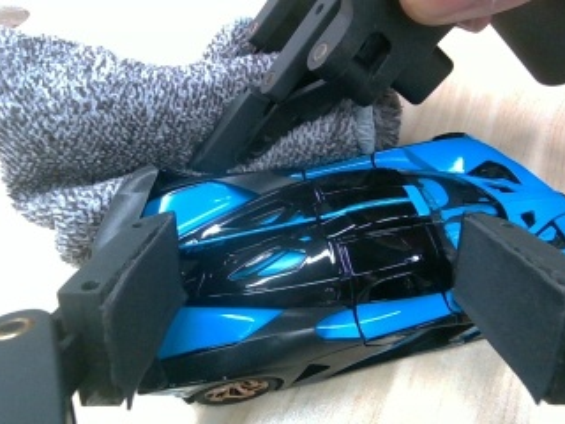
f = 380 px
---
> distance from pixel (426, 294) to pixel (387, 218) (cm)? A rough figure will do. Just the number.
2
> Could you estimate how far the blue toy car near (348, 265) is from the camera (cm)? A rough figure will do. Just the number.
9
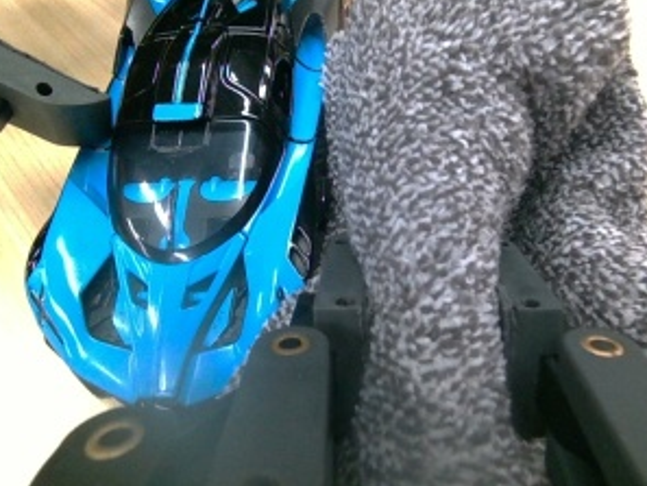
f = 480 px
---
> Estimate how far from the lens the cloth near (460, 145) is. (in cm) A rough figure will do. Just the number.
7
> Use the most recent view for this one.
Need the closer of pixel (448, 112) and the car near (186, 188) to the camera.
pixel (448, 112)
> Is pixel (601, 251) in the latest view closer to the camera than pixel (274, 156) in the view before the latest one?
Yes.
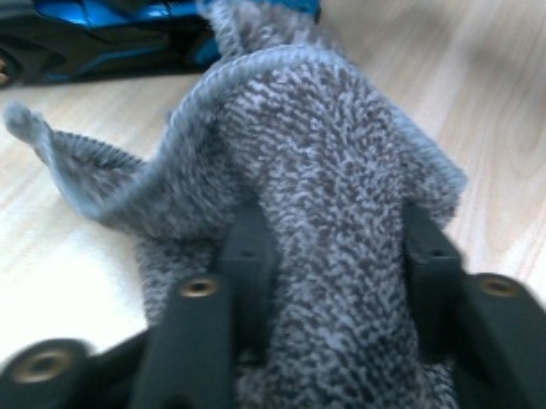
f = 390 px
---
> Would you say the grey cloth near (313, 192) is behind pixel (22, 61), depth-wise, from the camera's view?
No.
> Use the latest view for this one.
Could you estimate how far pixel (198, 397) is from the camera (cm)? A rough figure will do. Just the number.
5
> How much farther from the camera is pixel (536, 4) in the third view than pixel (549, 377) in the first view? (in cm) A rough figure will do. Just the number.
14
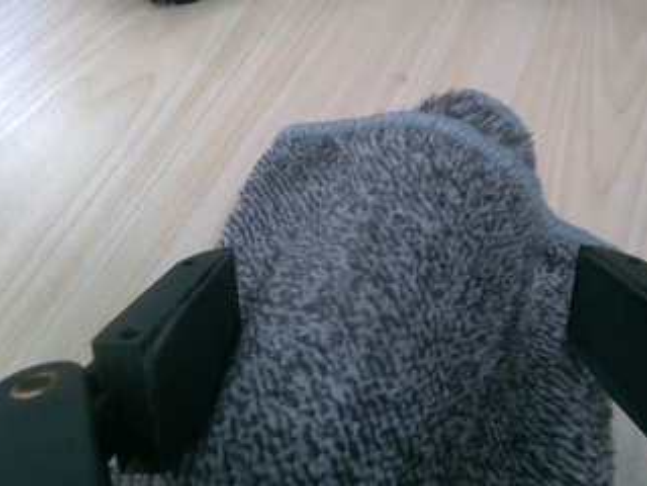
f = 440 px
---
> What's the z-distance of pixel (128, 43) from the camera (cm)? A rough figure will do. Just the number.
18
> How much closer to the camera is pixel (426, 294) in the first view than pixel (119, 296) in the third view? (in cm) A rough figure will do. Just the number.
2
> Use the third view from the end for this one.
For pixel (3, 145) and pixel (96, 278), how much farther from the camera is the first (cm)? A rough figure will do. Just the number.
5
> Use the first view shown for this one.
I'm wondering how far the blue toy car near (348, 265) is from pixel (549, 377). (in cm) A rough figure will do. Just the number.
4
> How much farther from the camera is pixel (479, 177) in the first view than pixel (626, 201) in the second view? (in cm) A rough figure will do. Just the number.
3
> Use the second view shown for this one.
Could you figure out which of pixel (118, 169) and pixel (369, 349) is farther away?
pixel (118, 169)
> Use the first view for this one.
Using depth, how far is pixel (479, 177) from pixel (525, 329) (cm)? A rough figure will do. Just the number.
6
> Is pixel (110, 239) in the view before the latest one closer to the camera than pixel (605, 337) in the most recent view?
No.
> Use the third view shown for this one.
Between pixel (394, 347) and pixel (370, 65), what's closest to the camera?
pixel (394, 347)
